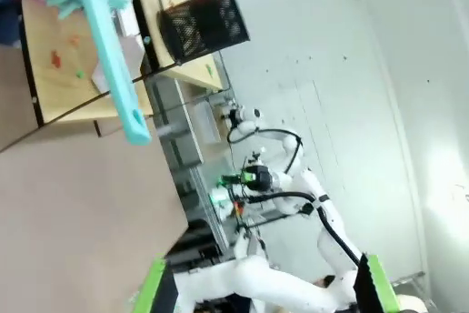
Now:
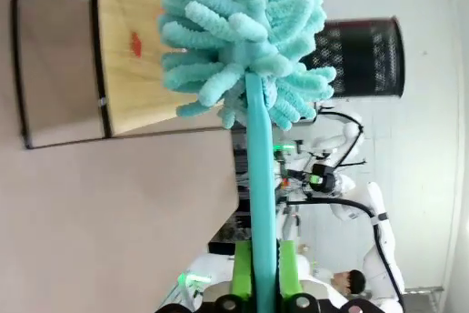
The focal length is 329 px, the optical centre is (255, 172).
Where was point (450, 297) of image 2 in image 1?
[433, 278]
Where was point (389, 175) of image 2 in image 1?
[340, 180]
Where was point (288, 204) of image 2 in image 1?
[247, 228]
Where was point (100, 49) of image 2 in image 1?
[29, 62]
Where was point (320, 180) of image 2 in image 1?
[253, 177]
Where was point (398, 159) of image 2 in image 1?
[345, 163]
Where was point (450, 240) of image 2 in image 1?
[417, 225]
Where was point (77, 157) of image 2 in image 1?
[24, 172]
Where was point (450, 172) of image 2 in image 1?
[398, 161]
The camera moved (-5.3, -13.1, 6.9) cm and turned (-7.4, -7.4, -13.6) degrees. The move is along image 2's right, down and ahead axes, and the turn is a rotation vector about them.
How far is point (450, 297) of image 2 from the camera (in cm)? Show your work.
Same point in image 1: (433, 278)
Lens distortion: too large to triangulate
Depth by eye ≈ 351.6 cm
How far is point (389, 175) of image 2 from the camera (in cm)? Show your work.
Same point in image 1: (340, 180)
Lens distortion: too large to triangulate
Depth by eye ≈ 374.1 cm
